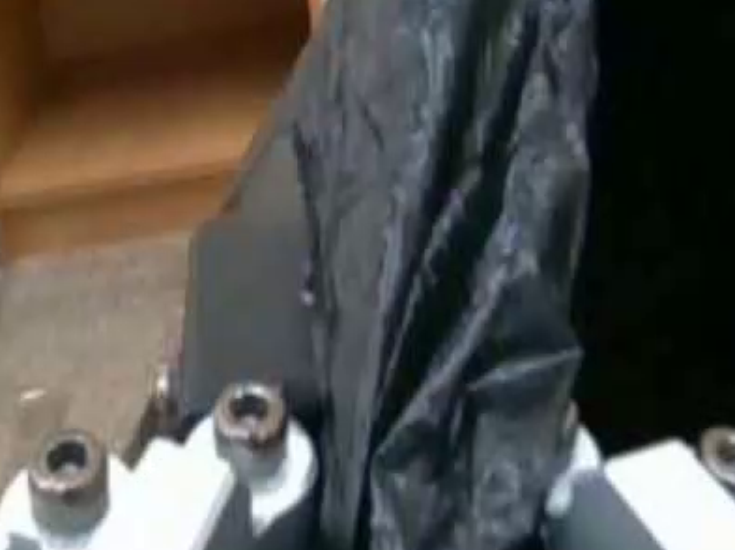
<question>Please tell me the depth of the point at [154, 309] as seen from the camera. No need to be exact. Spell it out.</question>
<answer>ninety-four centimetres</answer>
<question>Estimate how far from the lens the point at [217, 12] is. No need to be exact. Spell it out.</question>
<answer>one hundred twenty-three centimetres</answer>
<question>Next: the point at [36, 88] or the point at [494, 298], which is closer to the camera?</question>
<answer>the point at [494, 298]</answer>
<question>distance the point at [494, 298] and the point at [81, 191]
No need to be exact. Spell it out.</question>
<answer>ninety-six centimetres</answer>
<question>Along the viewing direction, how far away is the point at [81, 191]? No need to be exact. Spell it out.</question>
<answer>one hundred centimetres</answer>
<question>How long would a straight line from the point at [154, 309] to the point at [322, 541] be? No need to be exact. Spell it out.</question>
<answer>eighty-seven centimetres</answer>
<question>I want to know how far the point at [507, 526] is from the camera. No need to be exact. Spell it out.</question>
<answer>ten centimetres</answer>
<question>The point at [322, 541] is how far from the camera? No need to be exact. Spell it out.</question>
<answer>ten centimetres</answer>
